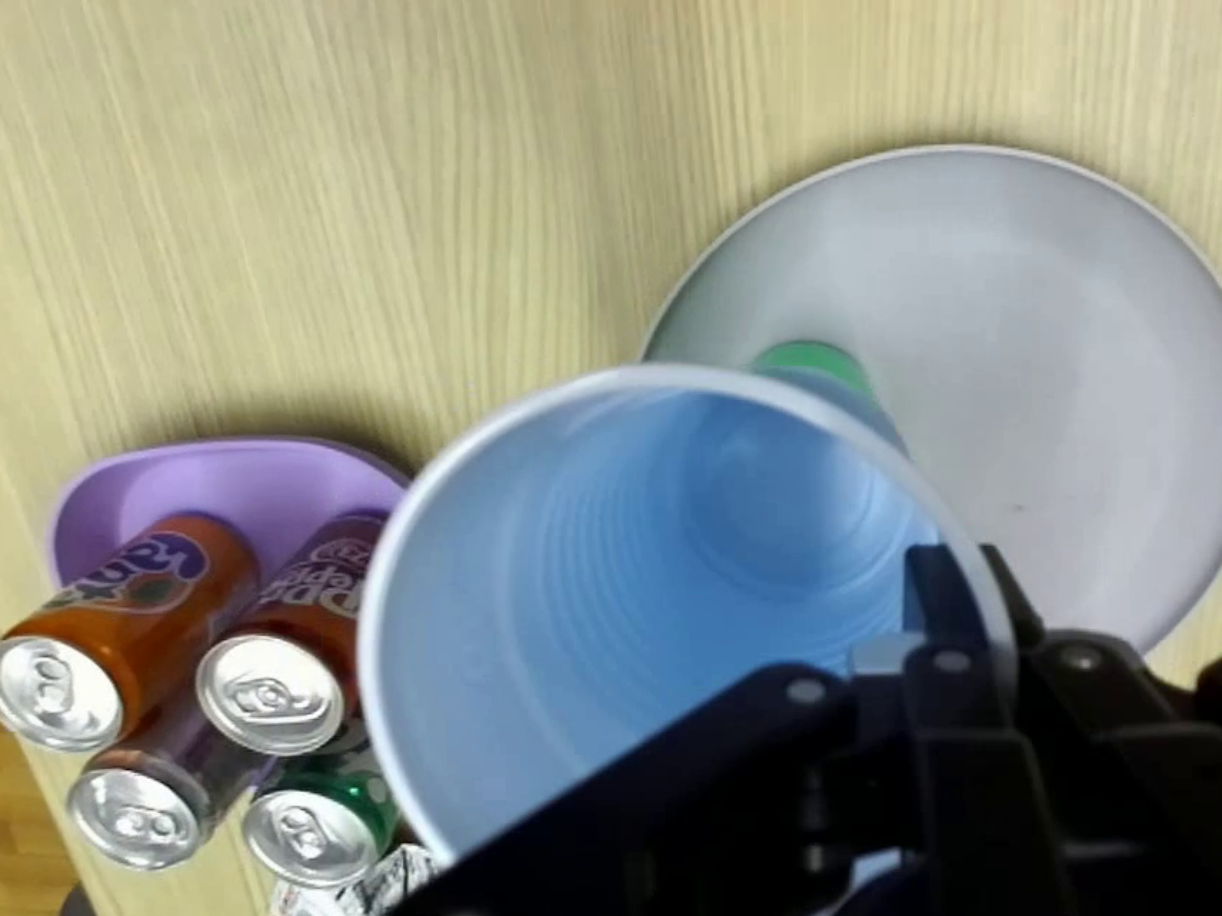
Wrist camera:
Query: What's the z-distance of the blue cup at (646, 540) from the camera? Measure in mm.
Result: 238 mm
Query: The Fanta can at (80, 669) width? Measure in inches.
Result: 2.2 in
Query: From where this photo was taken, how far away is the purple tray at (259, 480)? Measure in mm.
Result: 469 mm
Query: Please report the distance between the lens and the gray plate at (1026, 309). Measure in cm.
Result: 41.7 cm
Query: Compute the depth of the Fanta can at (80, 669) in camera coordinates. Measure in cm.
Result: 39.0 cm
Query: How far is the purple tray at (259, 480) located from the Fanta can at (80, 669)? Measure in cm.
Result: 11.1 cm
